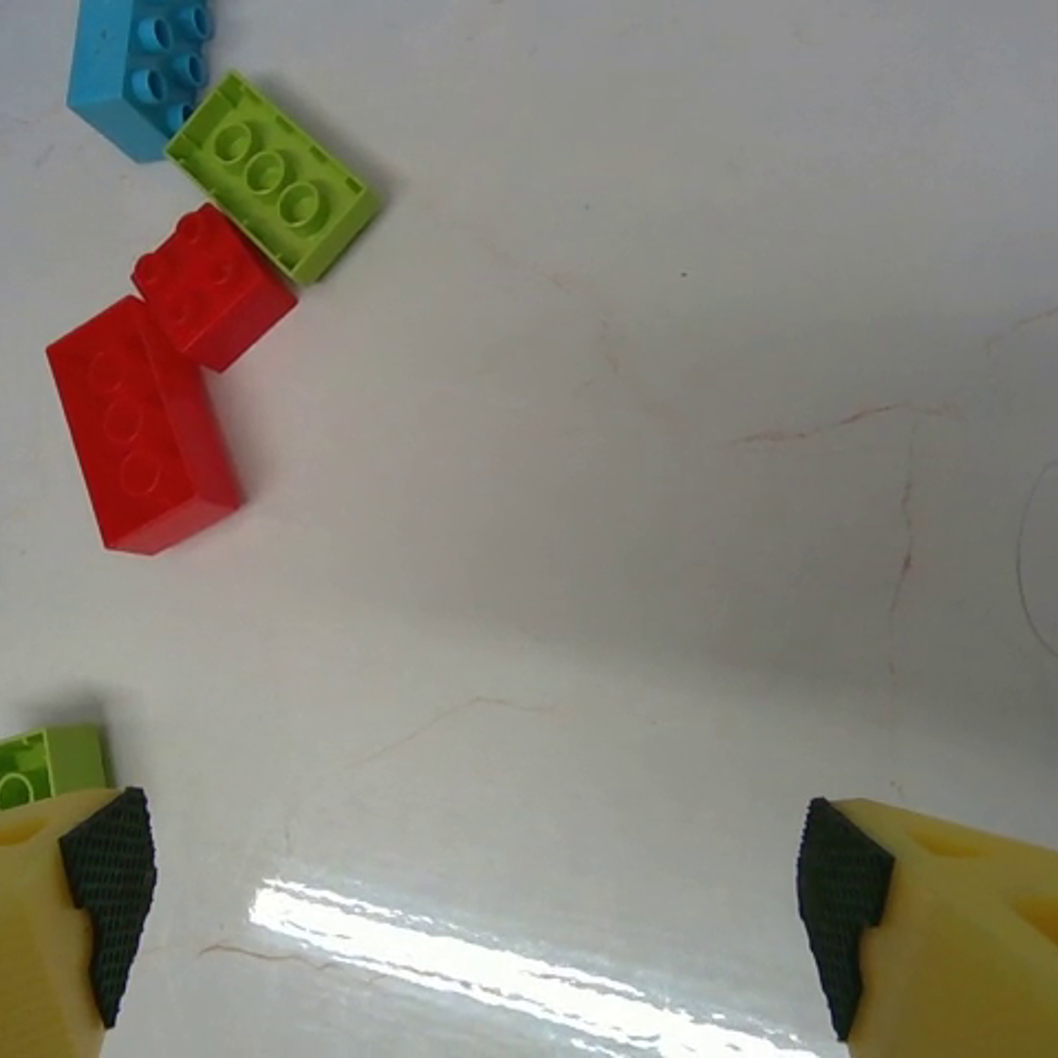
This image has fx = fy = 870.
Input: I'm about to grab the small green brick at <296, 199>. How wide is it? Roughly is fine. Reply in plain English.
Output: Around 0.03 metres across.
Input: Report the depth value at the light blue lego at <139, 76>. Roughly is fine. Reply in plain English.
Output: 0.24 metres or so.
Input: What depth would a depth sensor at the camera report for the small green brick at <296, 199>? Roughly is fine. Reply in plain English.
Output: 0.24 metres, roughly.
